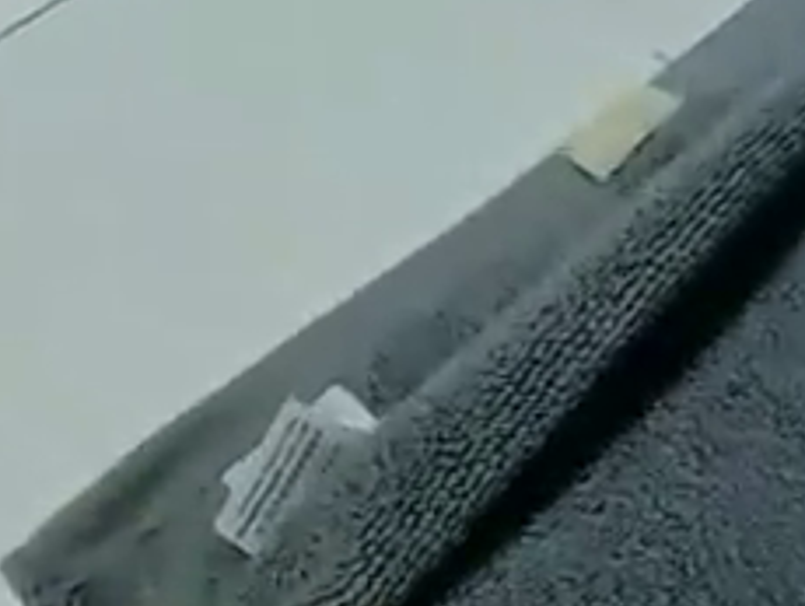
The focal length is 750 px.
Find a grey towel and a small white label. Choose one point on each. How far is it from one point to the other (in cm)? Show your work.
Grey towel: pixel (754, 467), depth ≈ 11.9 cm
Small white label: pixel (309, 432), depth ≈ 13.6 cm
Difference in the image plane ≈ 8.3 cm
Depth difference = 13.6 - 11.9 = 1.7 cm
Straight-line distance = √(difference in the image plane² + depth difference²) = √(8.3² + 1.7²) = 8.5 cm
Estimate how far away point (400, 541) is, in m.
0.114
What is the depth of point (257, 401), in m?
0.144
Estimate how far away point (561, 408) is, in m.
0.125
